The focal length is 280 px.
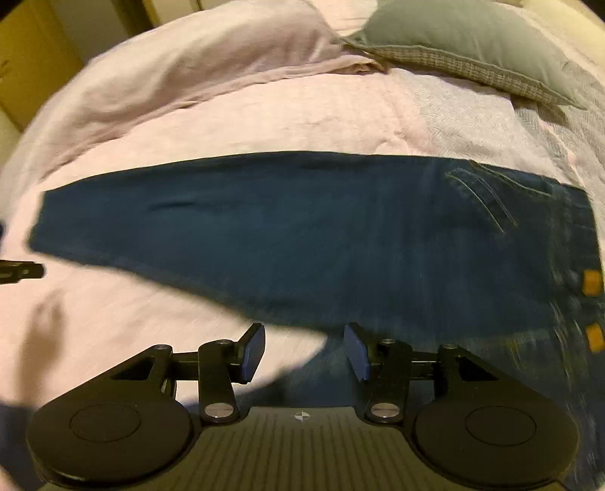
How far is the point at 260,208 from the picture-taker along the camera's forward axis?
0.255m

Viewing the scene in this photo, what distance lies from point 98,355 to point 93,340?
0.061ft

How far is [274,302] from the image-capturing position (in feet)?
0.720

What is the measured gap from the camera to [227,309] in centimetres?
22.6

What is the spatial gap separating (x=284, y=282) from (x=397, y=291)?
0.089 meters

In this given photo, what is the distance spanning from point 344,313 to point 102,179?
1.165ft

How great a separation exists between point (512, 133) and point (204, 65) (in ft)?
1.578

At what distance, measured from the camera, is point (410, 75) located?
0.334 metres

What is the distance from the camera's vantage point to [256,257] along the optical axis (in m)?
0.236

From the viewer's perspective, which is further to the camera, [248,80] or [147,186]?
[248,80]

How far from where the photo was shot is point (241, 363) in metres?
0.088

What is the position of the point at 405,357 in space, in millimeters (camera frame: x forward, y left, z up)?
(82, -35, -30)

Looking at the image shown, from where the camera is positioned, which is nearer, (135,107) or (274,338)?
(274,338)

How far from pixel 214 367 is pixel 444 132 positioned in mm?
334

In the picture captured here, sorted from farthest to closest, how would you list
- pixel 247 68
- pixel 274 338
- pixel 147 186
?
1. pixel 247 68
2. pixel 147 186
3. pixel 274 338

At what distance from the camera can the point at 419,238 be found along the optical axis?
217 millimetres

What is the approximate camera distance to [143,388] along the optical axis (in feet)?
0.202

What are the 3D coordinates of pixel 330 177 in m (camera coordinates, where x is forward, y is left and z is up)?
(0.258, -0.032, 0.085)

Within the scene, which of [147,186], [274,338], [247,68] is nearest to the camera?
[274,338]

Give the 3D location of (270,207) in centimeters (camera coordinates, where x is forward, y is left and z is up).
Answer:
(25.3, 2.4, 5.3)

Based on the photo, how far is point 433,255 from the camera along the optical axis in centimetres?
20.9

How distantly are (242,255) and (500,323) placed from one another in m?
0.222

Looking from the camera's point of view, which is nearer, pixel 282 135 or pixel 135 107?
pixel 282 135
